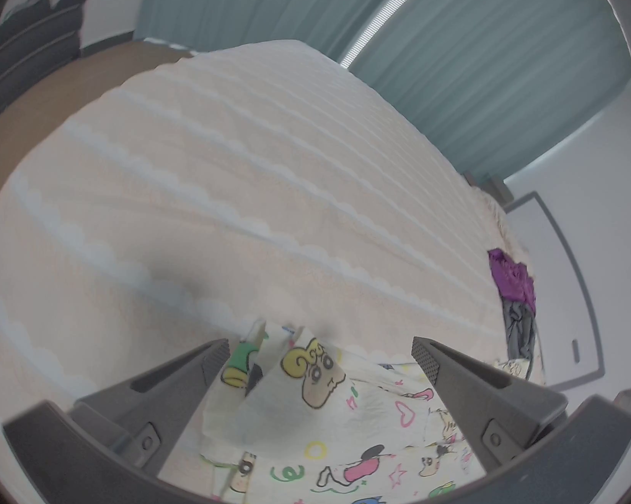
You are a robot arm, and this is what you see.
1. What's the depth of the spot at column 168, row 339 in this frame (cm)?
9.5 cm.
2. What's the depth of the spot at column 414, row 119 in this frame (cm)?
117.5 cm.
3. What's the depth of the spot at column 250, row 319 in this frame (cm)?
12.6 cm.
4. What's the depth of the spot at column 353, row 308 in this frame (cm)?
17.4 cm.
5. What's the depth of the spot at column 371, row 78 in this frame (cm)?
98.3 cm.
